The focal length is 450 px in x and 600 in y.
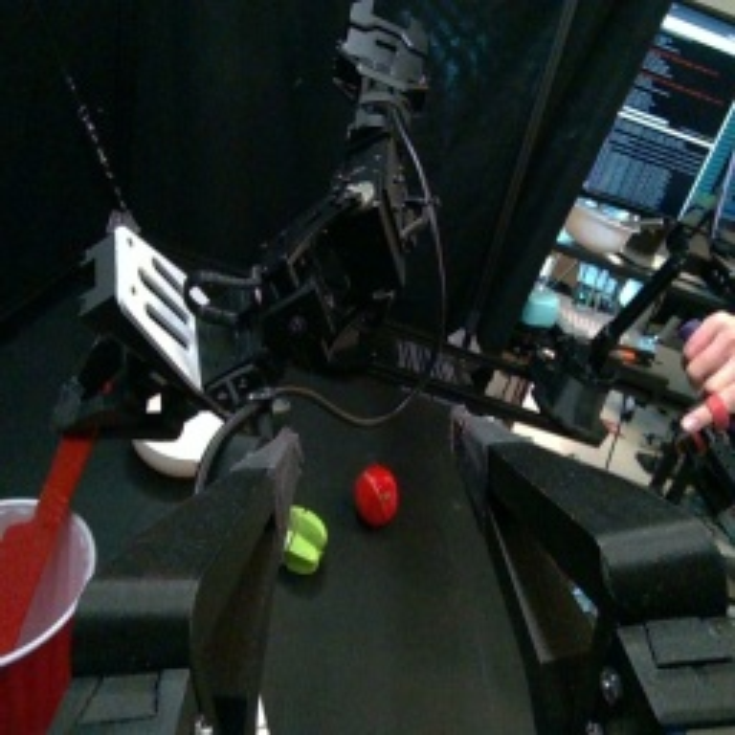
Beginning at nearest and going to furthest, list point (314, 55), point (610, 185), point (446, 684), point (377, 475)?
point (446, 684), point (377, 475), point (314, 55), point (610, 185)

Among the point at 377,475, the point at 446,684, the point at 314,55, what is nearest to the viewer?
the point at 446,684

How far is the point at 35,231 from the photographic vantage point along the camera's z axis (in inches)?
25.54

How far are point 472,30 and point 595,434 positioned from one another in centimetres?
61.6

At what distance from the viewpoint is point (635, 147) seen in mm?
1097

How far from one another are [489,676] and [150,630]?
18.07 inches

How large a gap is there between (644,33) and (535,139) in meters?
0.212

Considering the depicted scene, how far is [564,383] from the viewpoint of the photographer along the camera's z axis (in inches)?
34.48

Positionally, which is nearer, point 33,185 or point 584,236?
point 33,185

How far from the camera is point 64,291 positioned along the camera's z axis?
26.89 inches

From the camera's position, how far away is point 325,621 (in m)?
0.439

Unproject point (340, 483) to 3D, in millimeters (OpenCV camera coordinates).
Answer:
(-37, 109, 580)

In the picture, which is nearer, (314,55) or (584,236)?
(314,55)

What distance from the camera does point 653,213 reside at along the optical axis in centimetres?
115.8

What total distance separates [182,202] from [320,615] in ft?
2.314

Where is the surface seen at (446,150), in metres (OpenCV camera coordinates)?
(0.149, -0.317, 0.863)

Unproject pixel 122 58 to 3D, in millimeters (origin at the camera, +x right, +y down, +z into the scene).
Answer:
(-434, -412, 783)

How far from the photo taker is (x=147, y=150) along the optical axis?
0.859m

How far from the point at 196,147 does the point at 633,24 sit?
2.661 ft

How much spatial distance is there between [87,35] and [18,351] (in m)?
0.393

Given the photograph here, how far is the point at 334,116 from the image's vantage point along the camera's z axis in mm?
840

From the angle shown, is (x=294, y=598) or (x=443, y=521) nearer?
(x=294, y=598)

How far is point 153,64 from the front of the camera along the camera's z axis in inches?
31.81
